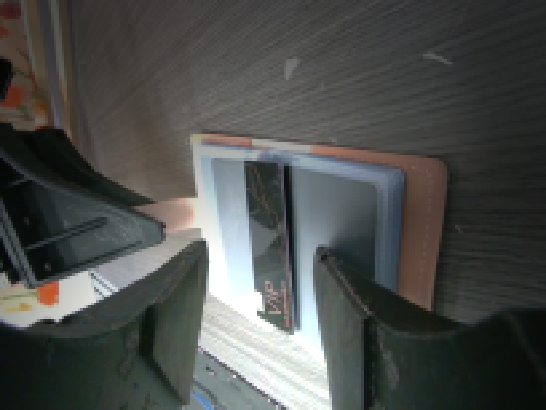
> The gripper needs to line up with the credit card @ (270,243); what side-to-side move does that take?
0.5 centimeters to the right
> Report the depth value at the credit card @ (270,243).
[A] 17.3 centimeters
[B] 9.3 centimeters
[A] 17.3 centimeters
